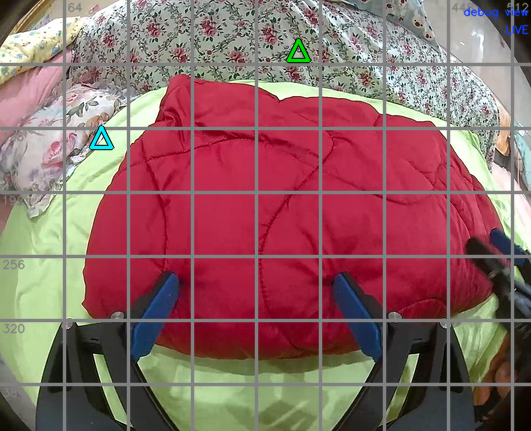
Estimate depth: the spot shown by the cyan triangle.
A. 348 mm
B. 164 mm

A

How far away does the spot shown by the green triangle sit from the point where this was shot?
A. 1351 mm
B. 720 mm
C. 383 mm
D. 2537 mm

C

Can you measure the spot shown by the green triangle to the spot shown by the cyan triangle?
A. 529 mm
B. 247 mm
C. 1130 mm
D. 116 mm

A

